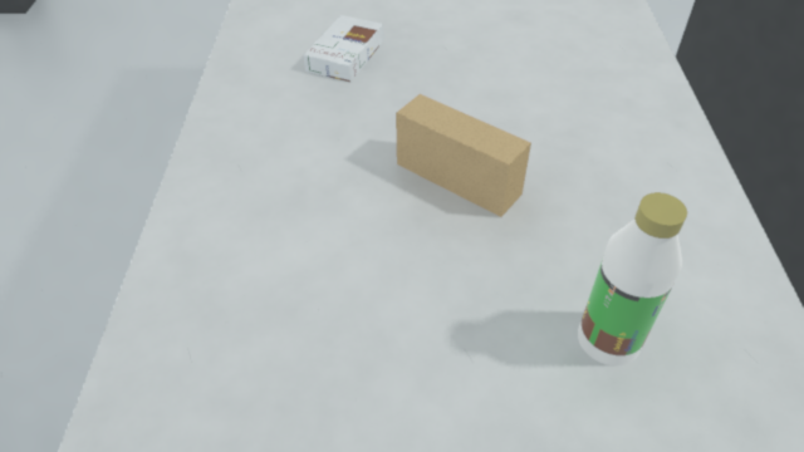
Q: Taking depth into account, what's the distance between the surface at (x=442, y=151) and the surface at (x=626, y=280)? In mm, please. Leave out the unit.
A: 239
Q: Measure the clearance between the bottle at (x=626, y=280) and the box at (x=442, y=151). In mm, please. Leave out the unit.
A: 131
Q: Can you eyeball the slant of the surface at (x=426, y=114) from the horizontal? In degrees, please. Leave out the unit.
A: 0
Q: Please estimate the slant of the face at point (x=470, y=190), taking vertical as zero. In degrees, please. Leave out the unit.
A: 0
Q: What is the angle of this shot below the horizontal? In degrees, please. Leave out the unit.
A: 47
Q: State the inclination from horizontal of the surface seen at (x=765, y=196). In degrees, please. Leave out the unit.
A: 90
